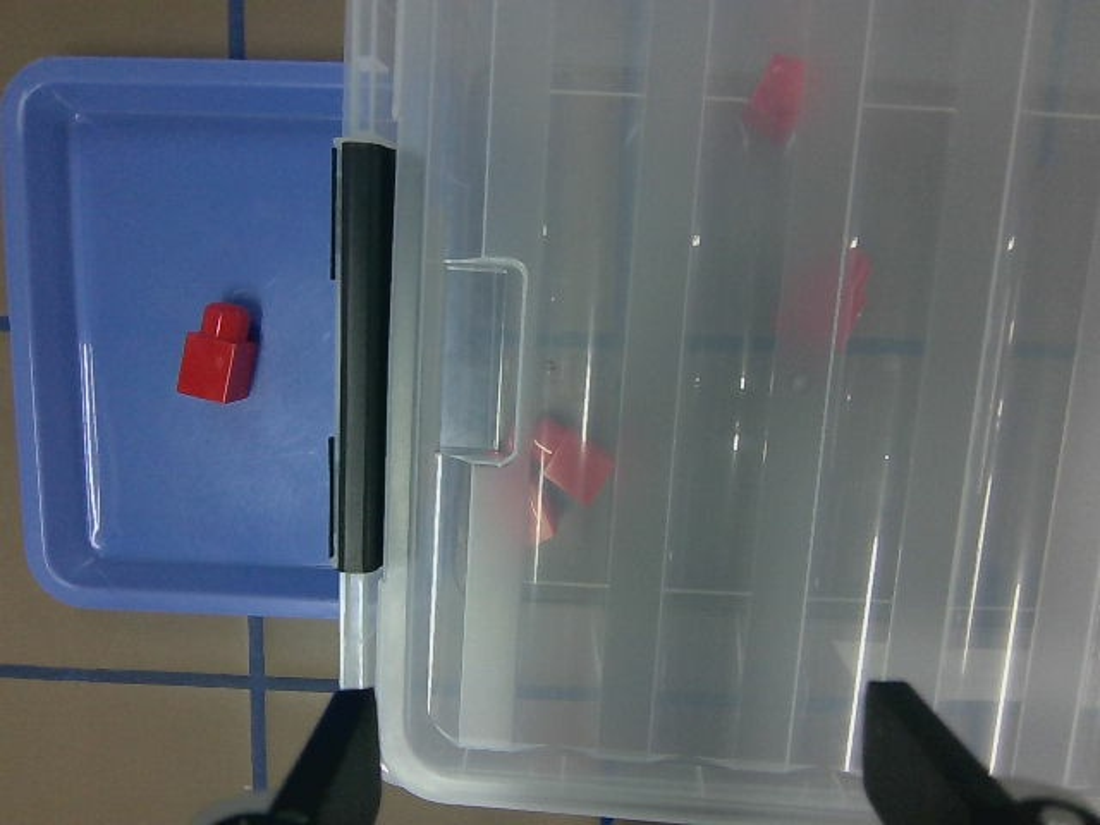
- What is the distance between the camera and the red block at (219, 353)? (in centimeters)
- 49.2 cm or so.
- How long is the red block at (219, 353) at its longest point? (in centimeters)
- Best guess, 6.0 cm.
